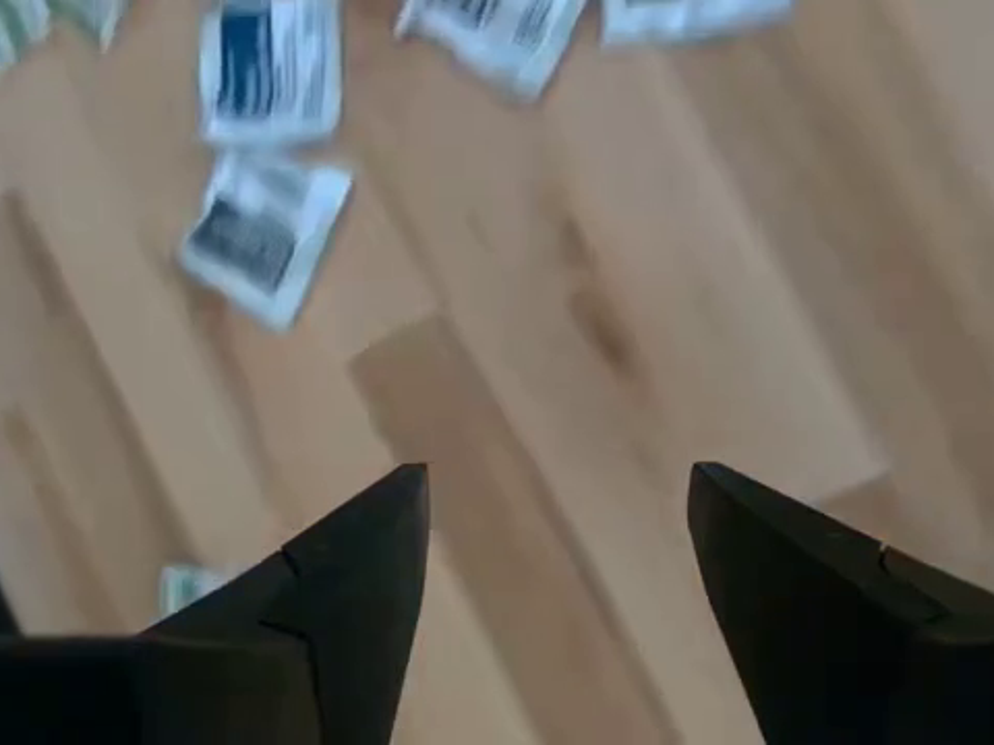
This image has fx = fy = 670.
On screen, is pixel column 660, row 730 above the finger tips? no
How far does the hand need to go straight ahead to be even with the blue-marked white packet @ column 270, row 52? 5.6 in
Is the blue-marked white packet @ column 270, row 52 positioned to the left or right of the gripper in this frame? left
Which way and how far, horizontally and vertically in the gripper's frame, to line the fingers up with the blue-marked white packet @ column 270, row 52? left: 3.4 in and up: 3.0 in
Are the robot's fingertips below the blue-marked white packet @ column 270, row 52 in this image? yes
